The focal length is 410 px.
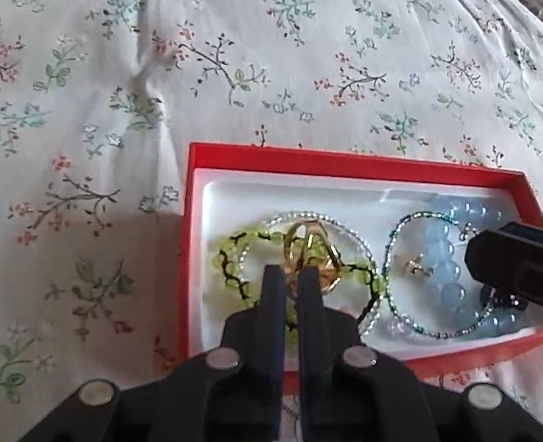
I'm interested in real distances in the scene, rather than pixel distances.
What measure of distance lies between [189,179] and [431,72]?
0.826 ft

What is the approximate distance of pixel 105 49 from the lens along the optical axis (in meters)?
0.242

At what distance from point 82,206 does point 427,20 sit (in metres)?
0.325

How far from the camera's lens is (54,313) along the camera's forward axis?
15.8cm

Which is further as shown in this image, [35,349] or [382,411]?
[35,349]

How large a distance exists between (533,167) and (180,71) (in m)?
0.277

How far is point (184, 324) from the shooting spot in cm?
12.9

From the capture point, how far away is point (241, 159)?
170mm

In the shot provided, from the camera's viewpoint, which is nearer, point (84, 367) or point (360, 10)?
point (84, 367)

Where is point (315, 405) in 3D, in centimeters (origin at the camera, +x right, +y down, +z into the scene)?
(0.8, 3.6, 7.3)

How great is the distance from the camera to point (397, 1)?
0.319 metres

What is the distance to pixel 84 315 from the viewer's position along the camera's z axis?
0.537 feet

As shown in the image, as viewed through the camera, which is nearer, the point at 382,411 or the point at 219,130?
the point at 382,411

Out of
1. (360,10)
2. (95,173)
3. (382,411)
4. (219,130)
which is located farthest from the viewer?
(360,10)

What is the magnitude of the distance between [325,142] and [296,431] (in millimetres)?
167

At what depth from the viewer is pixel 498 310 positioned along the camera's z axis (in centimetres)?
16.2

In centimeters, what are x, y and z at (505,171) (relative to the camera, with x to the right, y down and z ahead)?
(12.7, -2.4, 19.3)

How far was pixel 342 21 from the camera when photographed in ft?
0.965

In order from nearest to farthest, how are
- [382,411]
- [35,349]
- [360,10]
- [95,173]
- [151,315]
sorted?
[382,411] → [35,349] → [151,315] → [95,173] → [360,10]

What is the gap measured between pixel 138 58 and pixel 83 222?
0.416ft

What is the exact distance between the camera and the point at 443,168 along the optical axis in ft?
0.607

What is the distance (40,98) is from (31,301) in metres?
0.143

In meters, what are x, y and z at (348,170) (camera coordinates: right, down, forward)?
(0.035, -0.023, 0.181)
